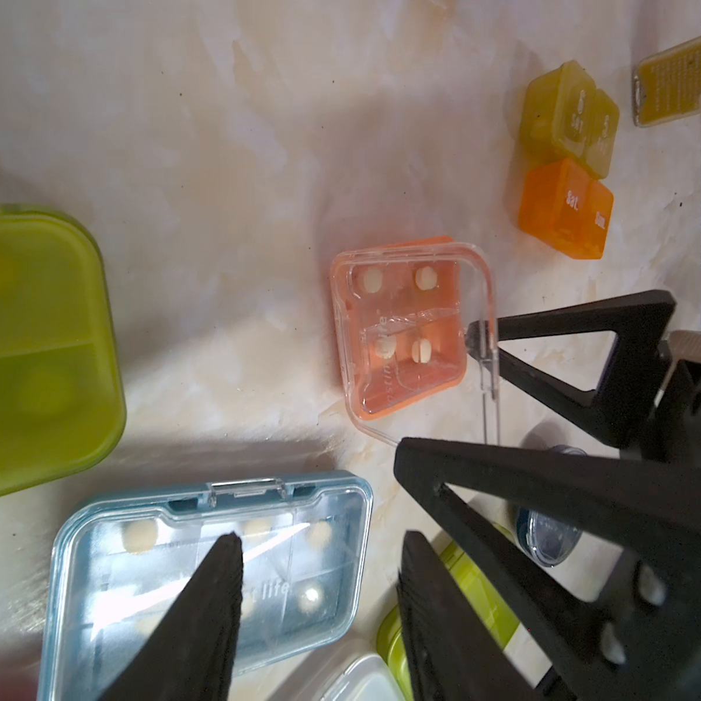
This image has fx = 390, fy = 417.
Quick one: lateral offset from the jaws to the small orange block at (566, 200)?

It comes to 143 mm right.

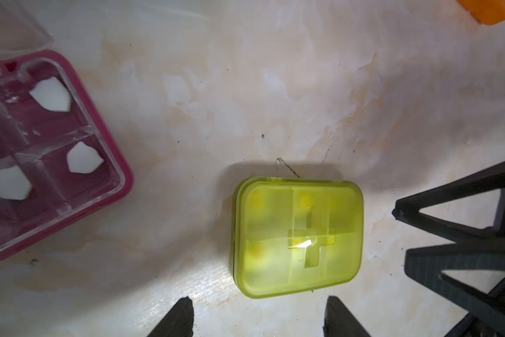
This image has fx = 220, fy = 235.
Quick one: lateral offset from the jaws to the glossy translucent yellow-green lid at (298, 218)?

It comes to 27 mm right.

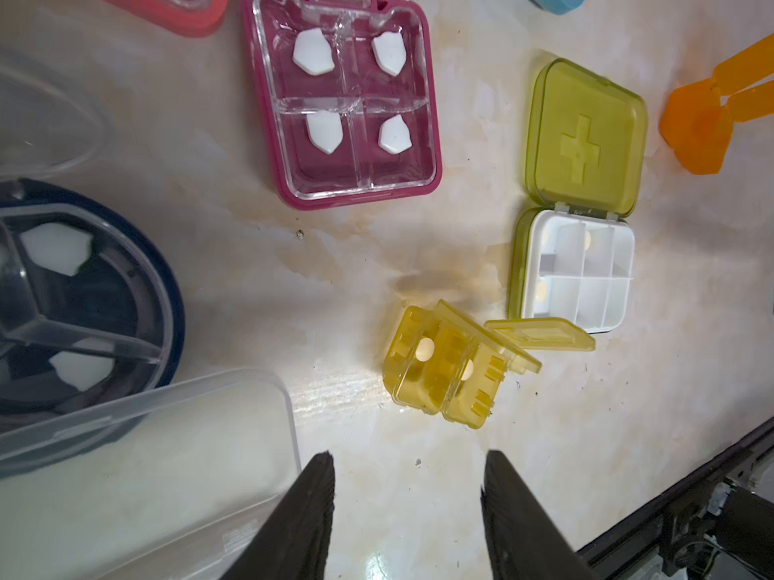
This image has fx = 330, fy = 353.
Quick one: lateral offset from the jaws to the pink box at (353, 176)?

It comes to 19 mm left.

